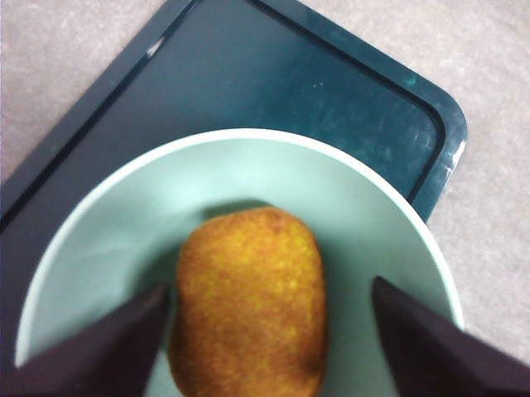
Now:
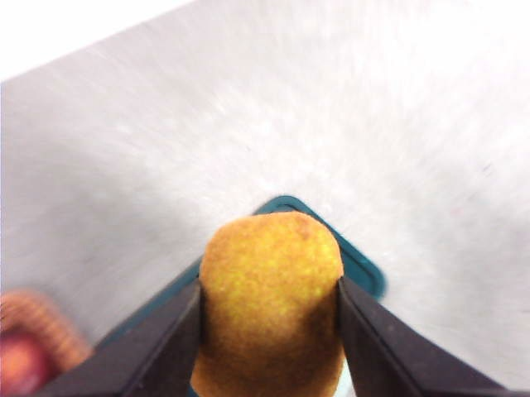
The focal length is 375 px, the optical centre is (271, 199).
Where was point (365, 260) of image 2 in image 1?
[411, 83]
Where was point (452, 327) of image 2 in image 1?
out of view
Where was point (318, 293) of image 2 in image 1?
moved
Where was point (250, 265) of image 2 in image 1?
moved
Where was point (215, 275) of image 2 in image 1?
moved
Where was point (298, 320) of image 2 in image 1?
moved
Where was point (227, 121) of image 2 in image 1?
out of view
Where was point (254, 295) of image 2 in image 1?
moved
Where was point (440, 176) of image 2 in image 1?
out of view
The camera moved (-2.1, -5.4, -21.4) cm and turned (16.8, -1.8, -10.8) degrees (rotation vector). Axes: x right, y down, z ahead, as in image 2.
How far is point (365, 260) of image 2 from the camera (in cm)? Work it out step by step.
In image 1: (411, 83)
Lens distortion: small
Without the rotation = (411, 83) rotated by (-16.8, 1.8, 10.8) degrees = (428, 223)
Shift in x = 428 - 365 = 63 px
Pixels from centre = 428 - 271 = 157 px
Depth = (focal length * move right - pixels from centre * move ahead) / shift = (375 * (-2.1) - 157 * (-21.4)) / 63 = (-787.5 - (-3359.8)) / 63 = 2572.3 / 63 = 40.8 cm
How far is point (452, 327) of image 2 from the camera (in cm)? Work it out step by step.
In image 1: out of view, so can't triangulate
Depth by eye ≈ 39.4 cm
